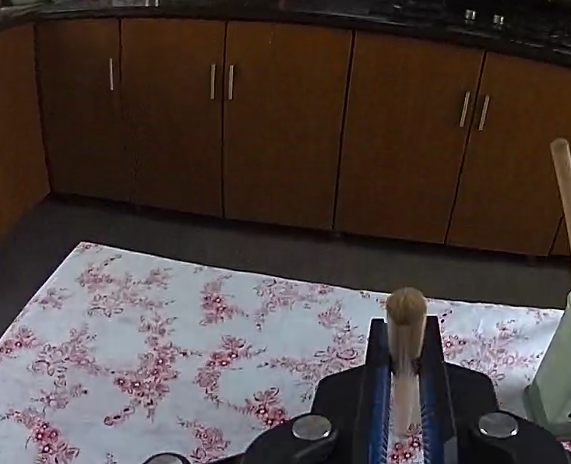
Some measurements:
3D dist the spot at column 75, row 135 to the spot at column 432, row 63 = 1.2 m
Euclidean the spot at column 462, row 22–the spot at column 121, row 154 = 1.2 m
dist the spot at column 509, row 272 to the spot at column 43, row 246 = 1.6 m
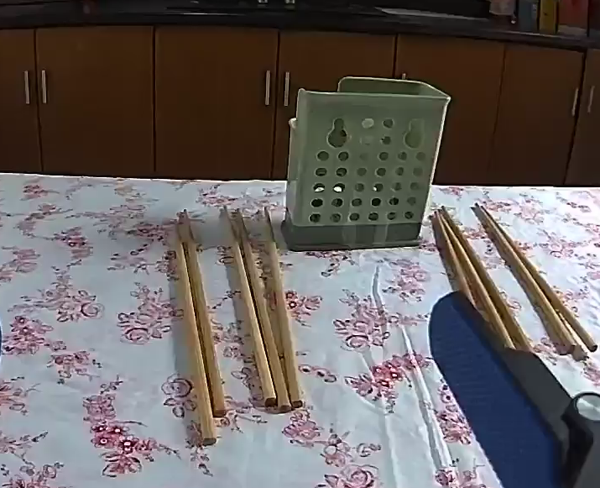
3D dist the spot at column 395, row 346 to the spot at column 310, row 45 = 1.3 m
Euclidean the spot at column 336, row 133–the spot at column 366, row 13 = 1.4 m
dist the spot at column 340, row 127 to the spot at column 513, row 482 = 0.4 m
